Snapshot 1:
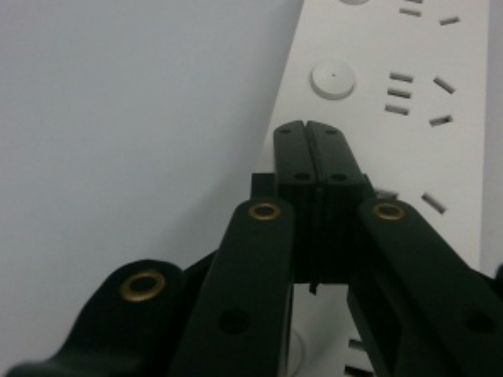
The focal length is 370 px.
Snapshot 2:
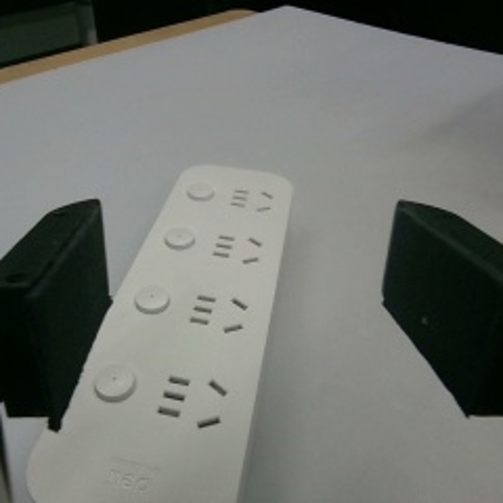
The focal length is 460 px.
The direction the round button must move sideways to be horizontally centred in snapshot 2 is right.
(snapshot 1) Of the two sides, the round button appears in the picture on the right.
